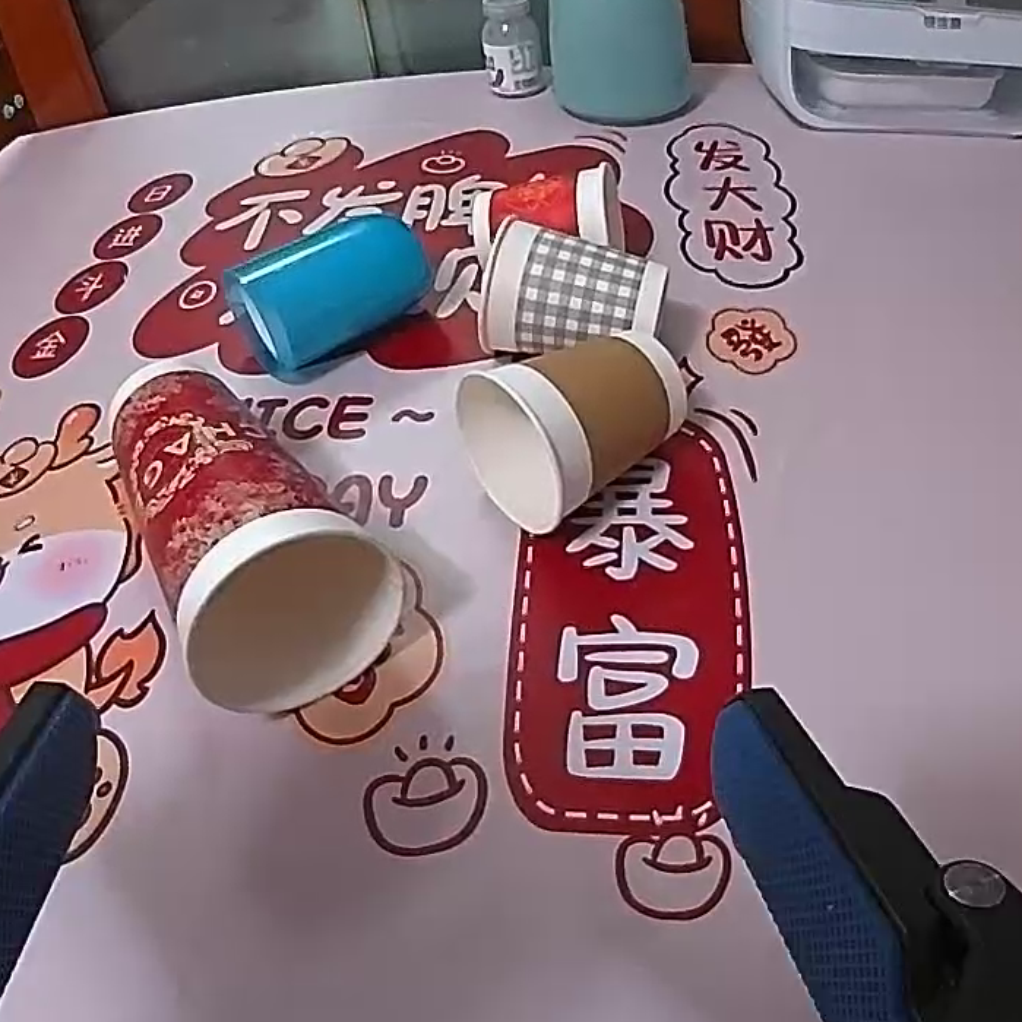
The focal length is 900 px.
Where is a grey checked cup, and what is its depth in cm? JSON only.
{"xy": [570, 307], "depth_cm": 42.6}
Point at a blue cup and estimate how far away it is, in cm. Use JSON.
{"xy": [329, 293], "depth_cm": 47.4}
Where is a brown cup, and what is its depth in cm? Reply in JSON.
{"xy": [578, 424], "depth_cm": 35.5}
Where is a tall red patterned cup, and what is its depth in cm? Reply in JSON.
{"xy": [241, 519], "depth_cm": 31.2}
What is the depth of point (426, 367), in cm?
48.6
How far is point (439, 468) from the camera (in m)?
0.430
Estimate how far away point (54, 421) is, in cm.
51.3
